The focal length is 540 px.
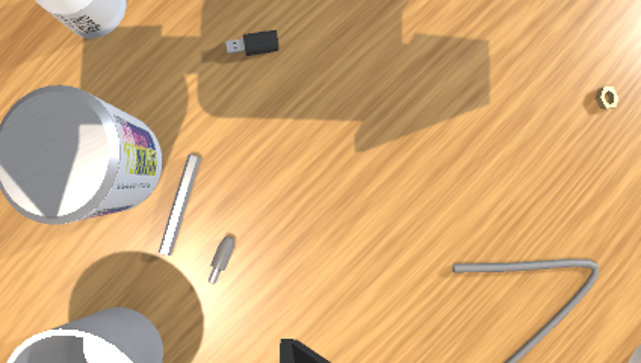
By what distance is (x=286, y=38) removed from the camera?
363 mm

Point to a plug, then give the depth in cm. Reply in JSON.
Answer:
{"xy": [221, 257], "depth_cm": 34.7}

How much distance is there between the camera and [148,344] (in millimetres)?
303

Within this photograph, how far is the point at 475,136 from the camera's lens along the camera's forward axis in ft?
1.24

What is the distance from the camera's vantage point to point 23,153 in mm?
226

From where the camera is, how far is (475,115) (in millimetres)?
378

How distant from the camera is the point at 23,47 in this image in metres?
0.34

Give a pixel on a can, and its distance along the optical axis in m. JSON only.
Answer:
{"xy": [73, 156], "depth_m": 0.229}

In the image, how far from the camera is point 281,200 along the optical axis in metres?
0.36

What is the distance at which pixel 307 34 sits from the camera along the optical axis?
364mm
